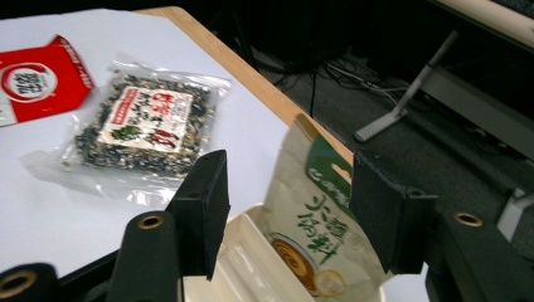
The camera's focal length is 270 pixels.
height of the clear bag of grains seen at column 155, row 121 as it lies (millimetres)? I'd say 19 millimetres.
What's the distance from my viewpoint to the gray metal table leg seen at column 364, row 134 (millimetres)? About 1500 millimetres.
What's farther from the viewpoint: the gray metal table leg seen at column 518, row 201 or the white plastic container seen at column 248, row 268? The farther one is the gray metal table leg.
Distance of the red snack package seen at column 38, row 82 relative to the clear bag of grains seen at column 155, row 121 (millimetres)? That's roughly 190 millimetres.
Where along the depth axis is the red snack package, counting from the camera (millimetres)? 397 millimetres or so.
